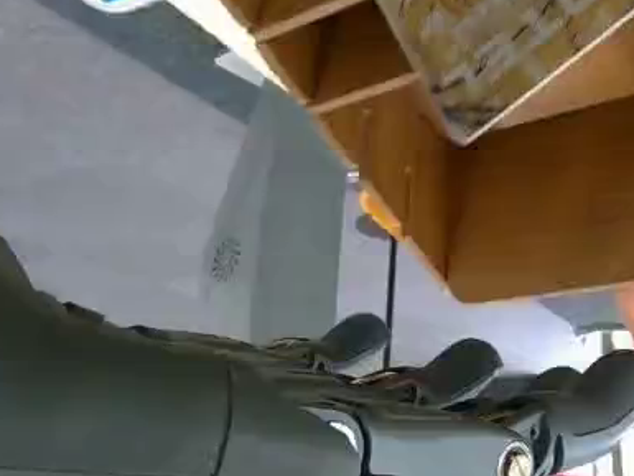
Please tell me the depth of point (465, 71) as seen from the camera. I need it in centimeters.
Approx. 13.7 cm

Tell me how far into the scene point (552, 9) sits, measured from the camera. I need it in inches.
Approx. 5.1 in

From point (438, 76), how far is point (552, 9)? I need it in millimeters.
Approx. 26 mm

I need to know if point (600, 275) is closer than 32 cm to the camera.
Yes

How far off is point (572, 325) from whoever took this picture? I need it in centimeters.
Approx. 374.2 cm

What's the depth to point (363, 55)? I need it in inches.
Approx. 7.7 in

